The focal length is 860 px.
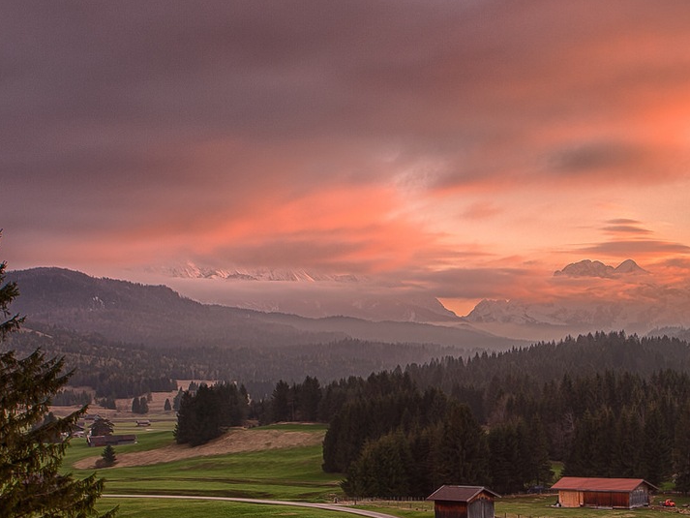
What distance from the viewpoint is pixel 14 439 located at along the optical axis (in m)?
30.7

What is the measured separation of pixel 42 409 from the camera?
32.0 metres

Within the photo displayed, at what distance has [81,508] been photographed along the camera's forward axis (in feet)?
102

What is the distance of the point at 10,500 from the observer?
2995 centimetres
